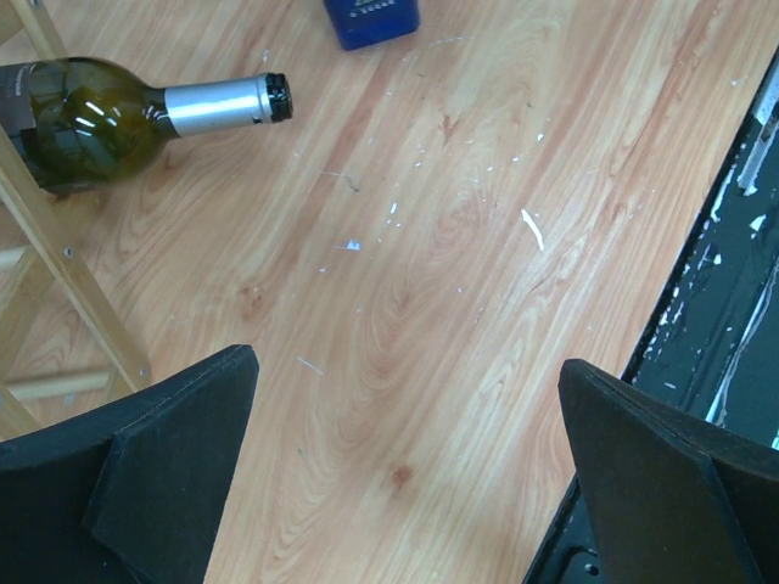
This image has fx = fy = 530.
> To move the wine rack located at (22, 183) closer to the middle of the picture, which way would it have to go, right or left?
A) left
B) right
B) right
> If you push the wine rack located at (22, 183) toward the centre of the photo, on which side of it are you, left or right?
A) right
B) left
B) left
